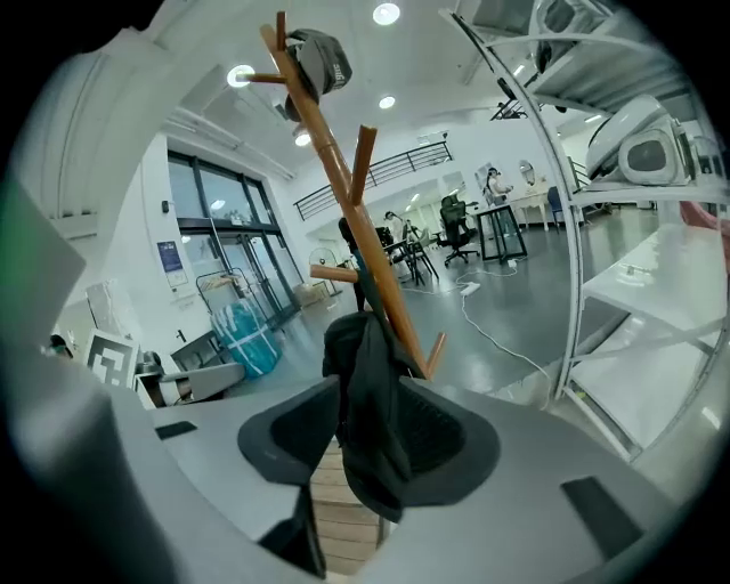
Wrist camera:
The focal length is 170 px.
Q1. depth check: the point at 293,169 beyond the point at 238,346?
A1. yes

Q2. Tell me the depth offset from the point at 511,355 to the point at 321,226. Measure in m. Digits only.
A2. 5.05

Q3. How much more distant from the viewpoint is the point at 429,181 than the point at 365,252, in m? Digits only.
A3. 5.04

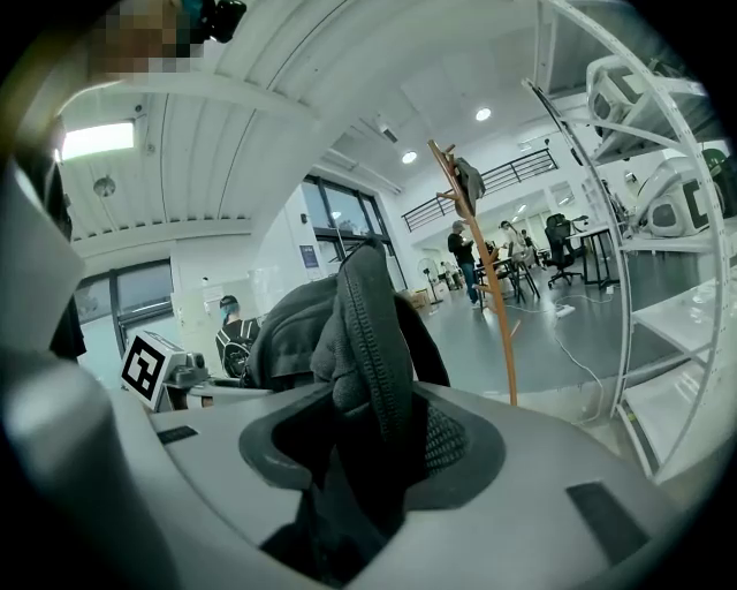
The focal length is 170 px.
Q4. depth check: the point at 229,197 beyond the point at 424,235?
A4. no

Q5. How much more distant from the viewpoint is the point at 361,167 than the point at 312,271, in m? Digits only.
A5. 1.54

